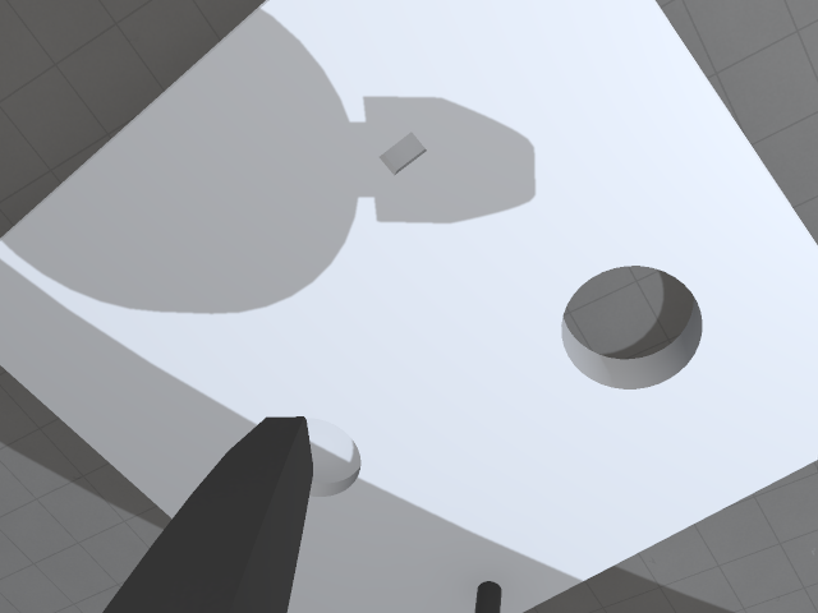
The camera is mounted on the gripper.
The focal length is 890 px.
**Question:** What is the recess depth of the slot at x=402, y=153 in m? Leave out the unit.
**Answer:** 0.004

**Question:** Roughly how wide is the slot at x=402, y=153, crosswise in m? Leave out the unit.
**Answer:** 0.005

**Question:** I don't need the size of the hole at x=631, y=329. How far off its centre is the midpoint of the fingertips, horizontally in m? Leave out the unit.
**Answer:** 0.034

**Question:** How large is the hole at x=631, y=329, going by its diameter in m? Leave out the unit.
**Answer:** 0.034

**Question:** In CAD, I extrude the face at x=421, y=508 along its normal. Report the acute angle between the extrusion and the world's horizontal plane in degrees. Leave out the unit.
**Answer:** 90

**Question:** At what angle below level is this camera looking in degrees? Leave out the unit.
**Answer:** 62

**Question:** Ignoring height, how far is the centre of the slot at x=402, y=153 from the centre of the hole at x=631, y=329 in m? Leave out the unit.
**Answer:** 0.068

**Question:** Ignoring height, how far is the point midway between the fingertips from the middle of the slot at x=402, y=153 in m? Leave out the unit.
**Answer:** 0.038

